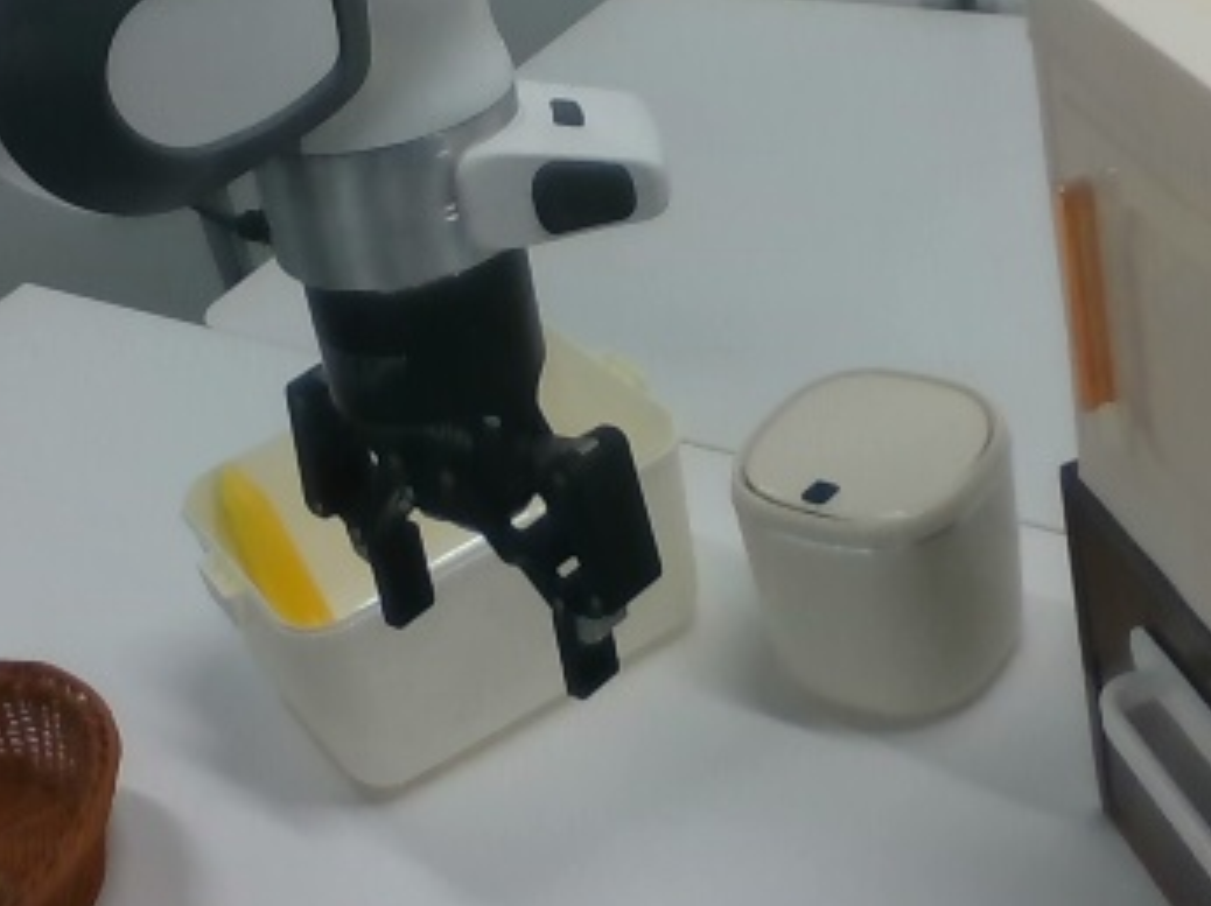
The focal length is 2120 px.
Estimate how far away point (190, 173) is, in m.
0.58
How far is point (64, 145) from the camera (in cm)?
56.2
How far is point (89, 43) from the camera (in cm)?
54.9
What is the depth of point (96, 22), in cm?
54.8
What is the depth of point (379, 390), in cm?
68.5
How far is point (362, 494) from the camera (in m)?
0.76
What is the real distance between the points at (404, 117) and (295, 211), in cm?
4.9
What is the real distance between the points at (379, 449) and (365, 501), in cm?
2.3
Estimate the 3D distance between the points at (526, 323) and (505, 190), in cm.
5.9
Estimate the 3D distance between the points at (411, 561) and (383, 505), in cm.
5.1
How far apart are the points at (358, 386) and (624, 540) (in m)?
0.10
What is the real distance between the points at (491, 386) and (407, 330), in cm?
3.6
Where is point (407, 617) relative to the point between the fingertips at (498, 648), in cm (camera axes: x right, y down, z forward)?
-3.5, -0.9, 2.4
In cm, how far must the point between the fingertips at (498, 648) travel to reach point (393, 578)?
4.8
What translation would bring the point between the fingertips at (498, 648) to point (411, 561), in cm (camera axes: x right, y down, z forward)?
-3.3, -3.0, 1.9
